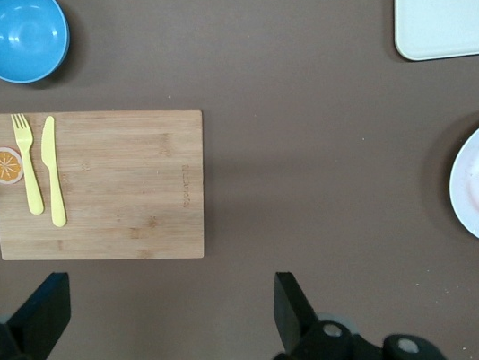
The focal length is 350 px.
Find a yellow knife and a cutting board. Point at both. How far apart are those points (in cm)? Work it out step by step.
Yellow knife: pixel (47, 144), depth ≈ 52.5 cm
Cutting board: pixel (131, 169), depth ≈ 53.4 cm
Offset across the image ≈ 13.2 cm
Depth offset = 53.4 - 52.5 = 0.9 cm
Straight-line distance = √(offset across the image² + depth offset²) = √(13.2² + 0.9²) = 13.2 cm
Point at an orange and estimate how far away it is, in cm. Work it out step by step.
Location: (4, 162)
Opposite edges: (5, 147), (5, 183)
Span in the image = 183 - 147 = 36 px
Real span ≈ 5.6 cm
Distance = focal length × real span / span in the image = 350 × 5.6 / 36 = 54.4 cm
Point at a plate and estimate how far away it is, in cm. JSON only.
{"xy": [464, 182], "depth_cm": 53.8}
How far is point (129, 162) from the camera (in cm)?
53.2
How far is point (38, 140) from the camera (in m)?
0.525
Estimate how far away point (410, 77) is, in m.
0.522
